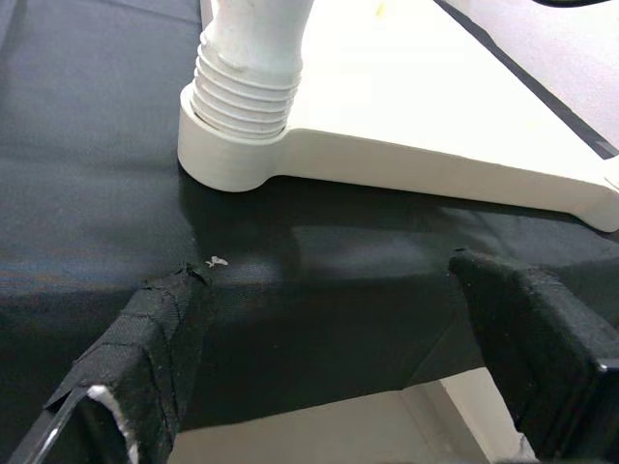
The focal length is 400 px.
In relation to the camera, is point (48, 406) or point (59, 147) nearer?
point (48, 406)

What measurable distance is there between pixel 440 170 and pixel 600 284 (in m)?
0.178

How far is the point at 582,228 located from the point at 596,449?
0.342m

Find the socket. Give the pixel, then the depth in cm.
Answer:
(238,145), 18.6 cm

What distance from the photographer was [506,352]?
0.267ft

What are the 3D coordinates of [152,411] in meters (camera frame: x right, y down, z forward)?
(-0.029, 0.031, 0.069)

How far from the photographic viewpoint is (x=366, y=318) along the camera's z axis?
0.721 feet

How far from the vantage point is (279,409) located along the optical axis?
242 mm

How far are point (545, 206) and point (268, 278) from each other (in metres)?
0.271

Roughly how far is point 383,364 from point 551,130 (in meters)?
0.306

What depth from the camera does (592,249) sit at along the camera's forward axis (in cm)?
32.3

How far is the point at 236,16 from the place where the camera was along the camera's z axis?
0.508 feet

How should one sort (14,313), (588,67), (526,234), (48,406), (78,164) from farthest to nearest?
(588,67) → (526,234) → (78,164) → (14,313) → (48,406)

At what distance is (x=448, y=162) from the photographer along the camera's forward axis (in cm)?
26.9

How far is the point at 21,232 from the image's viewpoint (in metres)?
0.155

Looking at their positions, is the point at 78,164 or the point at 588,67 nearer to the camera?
the point at 78,164

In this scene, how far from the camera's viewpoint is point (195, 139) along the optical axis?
0.188 meters

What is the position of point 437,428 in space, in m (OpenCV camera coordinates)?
(0.304, 0.480, 0.958)
